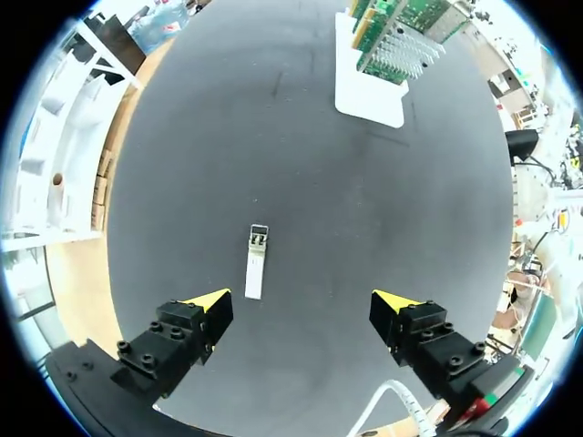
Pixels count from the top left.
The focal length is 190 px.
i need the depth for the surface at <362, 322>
I'd estimate 6.9 inches.
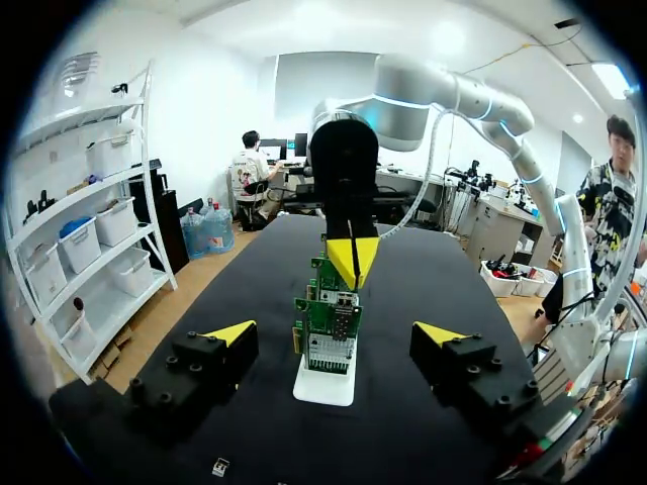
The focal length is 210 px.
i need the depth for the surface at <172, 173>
I'd estimate 64.0 inches.
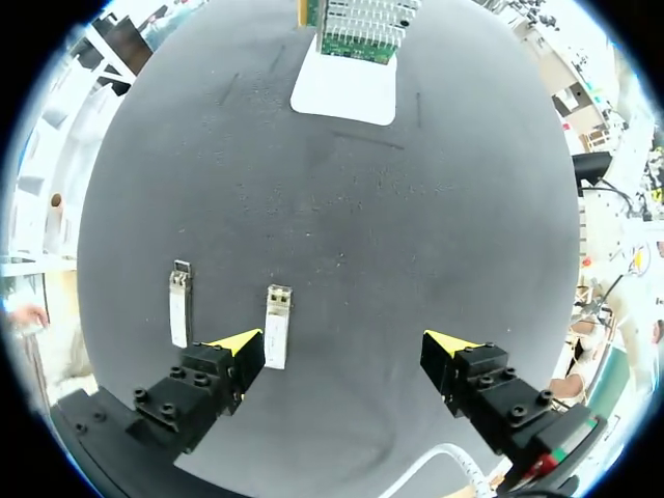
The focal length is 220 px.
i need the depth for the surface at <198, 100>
I'd estimate 5.0 inches.
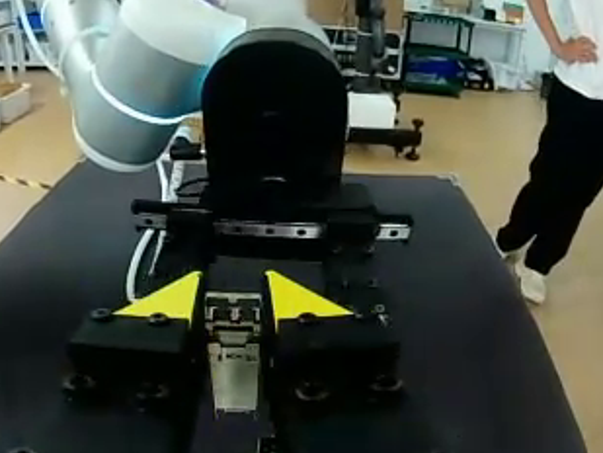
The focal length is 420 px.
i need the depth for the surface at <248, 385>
I'd estimate 4.5 inches.
